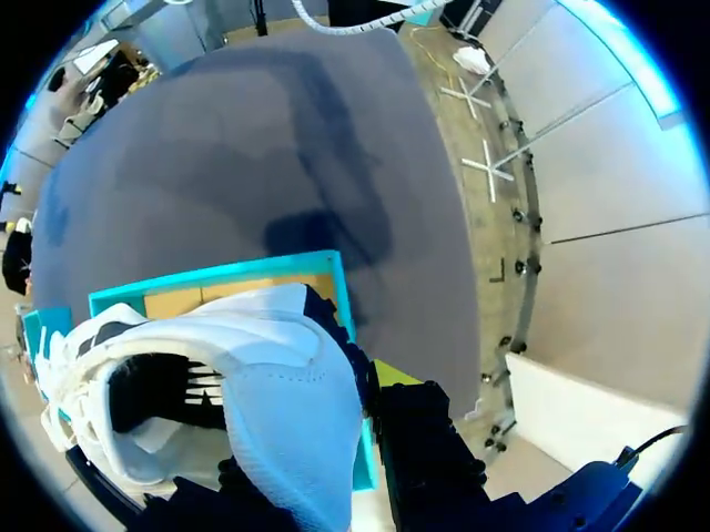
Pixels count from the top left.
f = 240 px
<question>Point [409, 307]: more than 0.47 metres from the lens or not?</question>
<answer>No.</answer>
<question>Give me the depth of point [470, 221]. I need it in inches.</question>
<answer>46.8 inches.</answer>
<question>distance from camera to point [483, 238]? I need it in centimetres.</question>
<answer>119.0 centimetres.</answer>
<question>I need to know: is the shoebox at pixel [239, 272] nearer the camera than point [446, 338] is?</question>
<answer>Yes.</answer>
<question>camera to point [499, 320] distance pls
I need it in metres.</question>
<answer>1.179 metres.</answer>
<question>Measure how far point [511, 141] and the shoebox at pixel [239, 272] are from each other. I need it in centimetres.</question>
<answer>196.2 centimetres.</answer>
